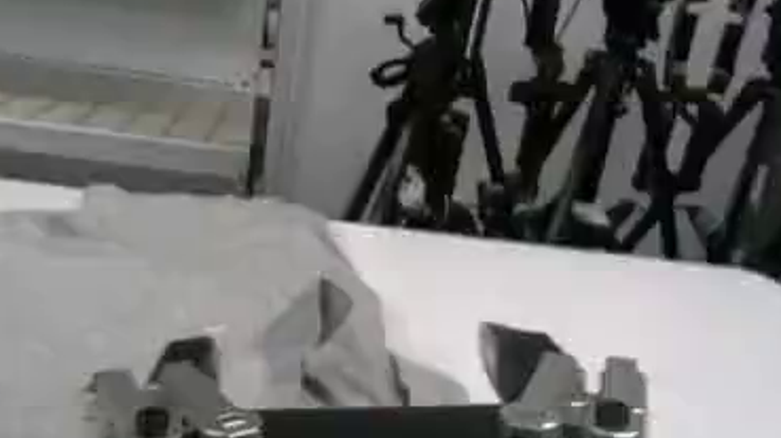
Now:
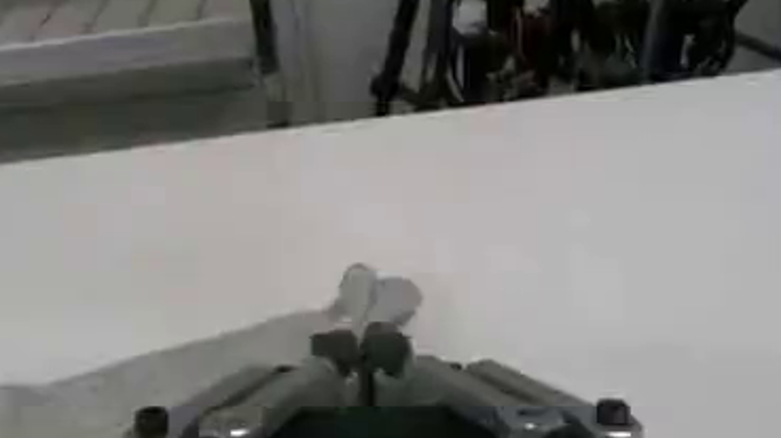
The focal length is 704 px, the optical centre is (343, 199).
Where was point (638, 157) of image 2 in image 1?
[469, 272]
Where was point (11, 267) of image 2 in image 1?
[77, 240]
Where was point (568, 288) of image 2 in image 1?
[401, 316]
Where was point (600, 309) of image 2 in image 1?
[414, 327]
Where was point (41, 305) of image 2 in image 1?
[95, 260]
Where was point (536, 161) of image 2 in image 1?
[409, 261]
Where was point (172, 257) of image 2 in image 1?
[177, 256]
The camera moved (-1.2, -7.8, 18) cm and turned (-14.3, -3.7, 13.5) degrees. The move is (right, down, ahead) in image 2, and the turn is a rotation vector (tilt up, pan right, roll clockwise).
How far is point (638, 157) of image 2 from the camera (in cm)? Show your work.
Match in image 1: (469, 272)
Lens distortion: small
Without the rotation = (469, 272) rotated by (14.3, 3.7, -13.5) degrees = (511, 59)
Disparity in x = 511 − 638 = -127 px
Pixels from centre = 511 − 343 = 168 px
Depth = (focal length × move right − pixels from centre × move ahead) / disparity = (704 × (-1.2) − 168 × 18) / (-127) = (-844.8 − 3024) / (-127) = -3868.8 / (-127) = 30.5 cm
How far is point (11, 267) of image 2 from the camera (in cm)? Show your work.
Match in image 1: (77, 240)
Lens distortion: small
Without the rotation = (77, 240) rotated by (14.3, 3.7, -13.5) degrees = (122, 121)
Disparity in y = 121 − 267 = -146 px
Pixels from centre = 121 − 199 = -78 px
Depth = (focal length × move down − pixels from centre × move ahead) / disparity = (704 × (-7.8) − (-78) × 18) / (-146) = (-5491.2 − (-1404)) / (-146) = -4087.2 / (-146) = 28.0 cm
